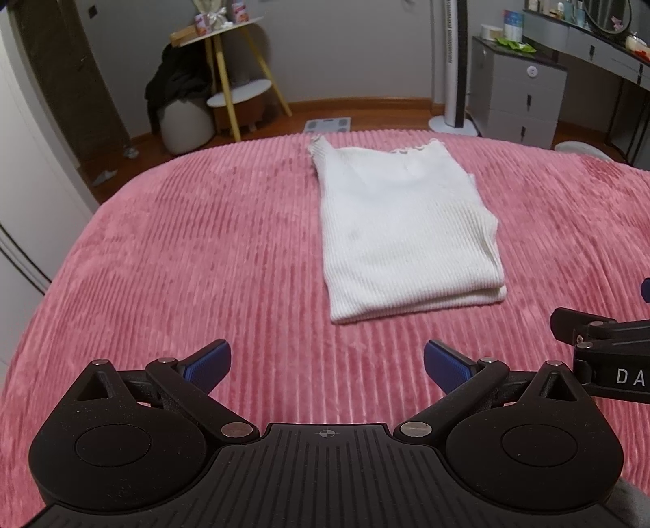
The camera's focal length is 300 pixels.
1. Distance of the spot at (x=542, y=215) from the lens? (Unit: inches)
14.1 in
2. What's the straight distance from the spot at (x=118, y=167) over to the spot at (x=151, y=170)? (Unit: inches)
74.6 in
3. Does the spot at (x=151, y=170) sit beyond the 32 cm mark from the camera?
yes
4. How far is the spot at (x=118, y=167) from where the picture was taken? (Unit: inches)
74.8 in
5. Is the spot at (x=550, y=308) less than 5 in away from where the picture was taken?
no
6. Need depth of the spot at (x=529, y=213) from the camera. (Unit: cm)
36.2 cm
